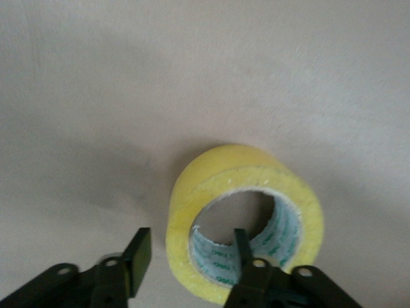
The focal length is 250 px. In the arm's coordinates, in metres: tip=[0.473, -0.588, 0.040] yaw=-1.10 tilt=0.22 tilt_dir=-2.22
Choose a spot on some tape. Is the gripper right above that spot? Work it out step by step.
Tape: pixel (192, 192)
Where the gripper would land: (191, 250)
Gap right in the picture: about 0.003 m
Gap up in the picture: about 0.045 m
Picture right, in the arm's axes = (cos(yaw), sin(yaw)) = (cos(-1.10), sin(-1.10)) = (0.454, -0.891)
Picture up, in the arm's axes = (-sin(yaw), cos(yaw)) = (0.891, 0.454)
Move = gap right * picture right + gap up * picture up = 0.003 * (0.454, -0.891) + 0.045 * (0.891, 0.454) = (0.041, 0.018) m
Goal = tip + move = (0.473, -0.588) + (0.041, 0.018) = (0.514, -0.570) m
Distance to move = sqrt(0.041^2 + 0.018^2) = 0.045 m
Lined up (within 0.02 m)? 0.045 >= 0.02, so no
